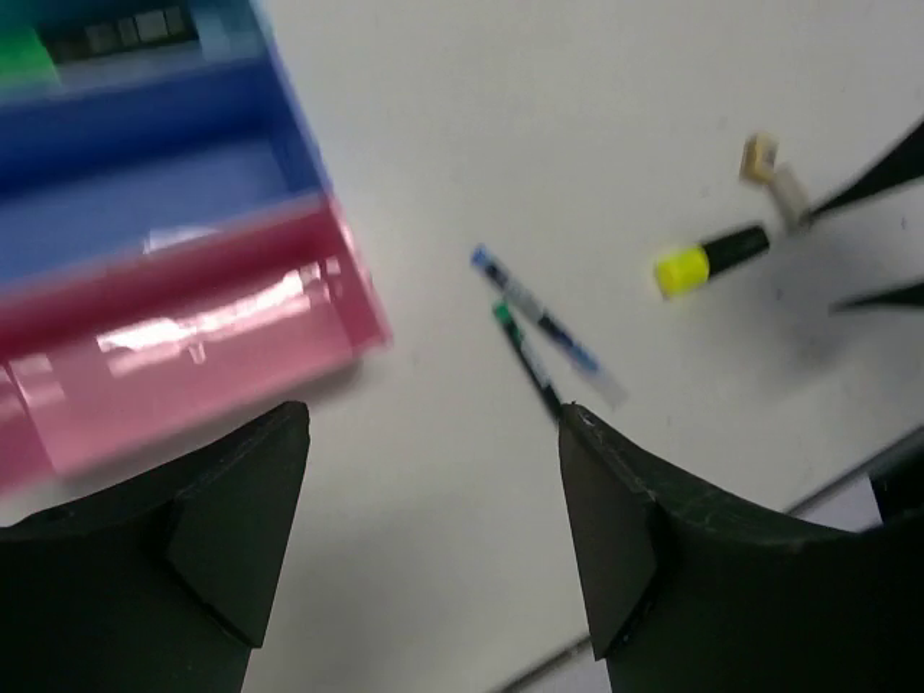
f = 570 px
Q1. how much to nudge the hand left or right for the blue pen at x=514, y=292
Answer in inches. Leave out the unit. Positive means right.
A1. +1.8

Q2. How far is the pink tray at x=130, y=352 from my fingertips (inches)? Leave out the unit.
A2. 8.4

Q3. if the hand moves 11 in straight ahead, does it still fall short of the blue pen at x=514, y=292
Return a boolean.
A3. false

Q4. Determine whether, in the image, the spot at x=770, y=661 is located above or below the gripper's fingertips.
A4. below

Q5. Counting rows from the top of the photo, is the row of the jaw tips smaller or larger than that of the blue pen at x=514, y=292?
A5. larger

